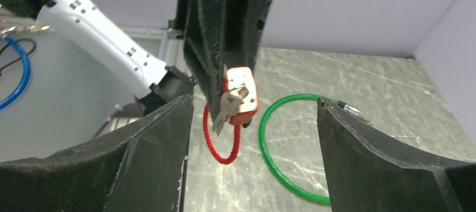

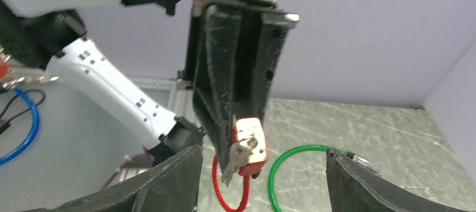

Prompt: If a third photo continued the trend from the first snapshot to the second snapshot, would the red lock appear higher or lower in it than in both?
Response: lower

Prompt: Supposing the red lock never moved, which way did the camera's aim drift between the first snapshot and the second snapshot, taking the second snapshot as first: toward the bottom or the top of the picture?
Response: the bottom

